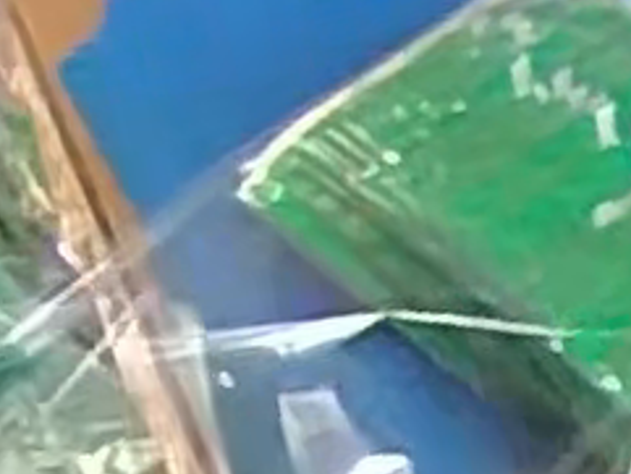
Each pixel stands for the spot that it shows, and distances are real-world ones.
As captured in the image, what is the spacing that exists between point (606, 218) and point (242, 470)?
151 millimetres

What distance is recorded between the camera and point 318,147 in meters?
0.620

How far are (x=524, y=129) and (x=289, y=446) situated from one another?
5.23 inches

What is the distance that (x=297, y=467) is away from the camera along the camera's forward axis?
60.4cm

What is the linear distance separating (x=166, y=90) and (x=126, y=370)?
276mm

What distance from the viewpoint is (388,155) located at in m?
0.596

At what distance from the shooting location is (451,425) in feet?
1.947

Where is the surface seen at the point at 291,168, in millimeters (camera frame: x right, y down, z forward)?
(-8, -23, 626)

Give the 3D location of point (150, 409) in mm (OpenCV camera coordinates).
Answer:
(-58, 61, 629)

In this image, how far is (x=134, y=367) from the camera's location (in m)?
0.629

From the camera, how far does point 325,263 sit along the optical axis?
60.8 cm

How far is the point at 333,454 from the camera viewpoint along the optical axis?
60.3 cm

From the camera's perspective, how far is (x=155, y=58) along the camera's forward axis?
867 millimetres

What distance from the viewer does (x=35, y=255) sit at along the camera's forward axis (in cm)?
159.1

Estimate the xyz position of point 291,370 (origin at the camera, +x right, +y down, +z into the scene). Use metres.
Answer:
(-0.008, 0.046, 0.616)
